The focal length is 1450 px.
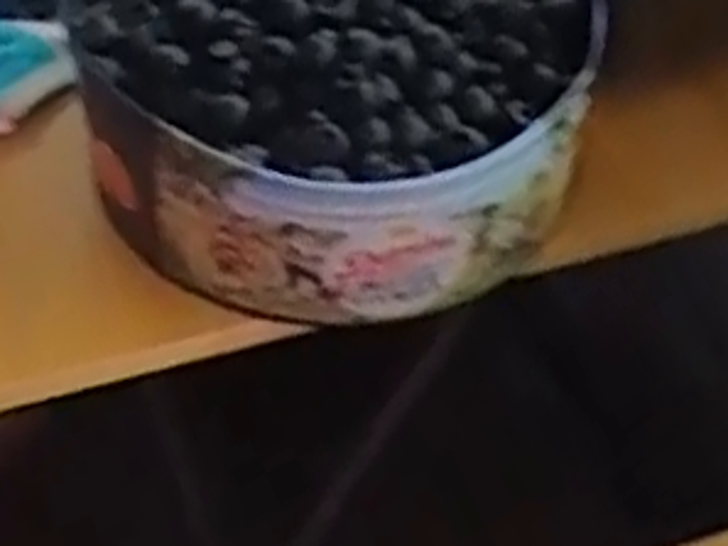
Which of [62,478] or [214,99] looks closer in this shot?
[214,99]

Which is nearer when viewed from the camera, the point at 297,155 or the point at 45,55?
the point at 297,155

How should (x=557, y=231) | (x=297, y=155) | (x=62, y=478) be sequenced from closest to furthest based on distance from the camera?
(x=297, y=155) → (x=557, y=231) → (x=62, y=478)

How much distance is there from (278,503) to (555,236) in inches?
16.88

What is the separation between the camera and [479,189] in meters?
0.476

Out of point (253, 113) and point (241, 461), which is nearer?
point (253, 113)

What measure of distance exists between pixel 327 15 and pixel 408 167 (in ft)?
0.222

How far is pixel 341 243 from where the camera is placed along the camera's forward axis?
18.65 inches

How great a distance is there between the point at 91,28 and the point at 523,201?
169mm

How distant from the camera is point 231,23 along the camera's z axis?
1.647 ft

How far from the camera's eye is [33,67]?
23.03 inches

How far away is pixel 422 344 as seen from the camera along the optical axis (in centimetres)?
86.4

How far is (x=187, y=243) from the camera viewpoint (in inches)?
19.71

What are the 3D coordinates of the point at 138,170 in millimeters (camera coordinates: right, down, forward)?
(-78, -36, 499)

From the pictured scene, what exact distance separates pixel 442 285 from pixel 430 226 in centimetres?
3.3

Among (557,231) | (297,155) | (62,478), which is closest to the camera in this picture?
(297,155)

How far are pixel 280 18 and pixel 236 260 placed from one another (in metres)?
0.086

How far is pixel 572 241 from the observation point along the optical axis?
0.549 metres

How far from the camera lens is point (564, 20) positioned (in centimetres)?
53.0

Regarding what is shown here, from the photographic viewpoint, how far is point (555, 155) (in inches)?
19.44

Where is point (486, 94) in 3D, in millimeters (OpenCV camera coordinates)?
(43, -63, 510)

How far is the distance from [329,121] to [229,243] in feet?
0.178

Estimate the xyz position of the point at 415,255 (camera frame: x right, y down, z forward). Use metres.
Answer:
(0.017, -0.006, 0.487)
